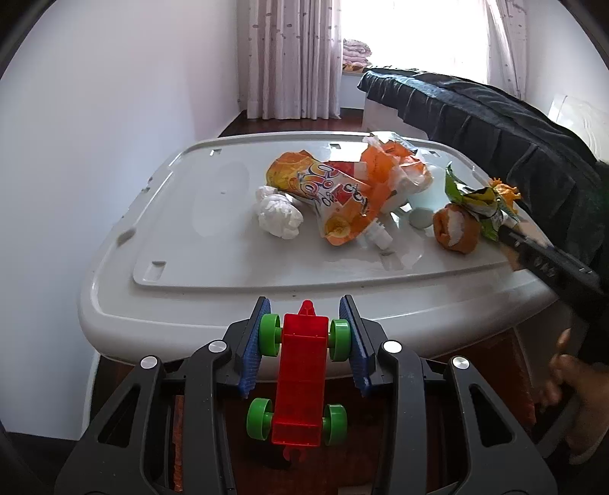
What depth does the camera see the point at (x=344, y=360) at? Write numbers in words.
Answer:
Nine centimetres.
What depth does the camera see the point at (x=324, y=112) at? Write numbers in words.
Answer:
One hundred ninety centimetres.
What depth does the camera see the point at (x=319, y=243) at? Write numbers in words.
Answer:
Twenty-three centimetres.
What depth does the camera see the point at (x=339, y=243) at? Write numbers in words.
Answer:
Twenty-one centimetres.
What depth does the camera see the point at (x=144, y=189) at? Write numbers in words.
Answer:
Thirty centimetres.
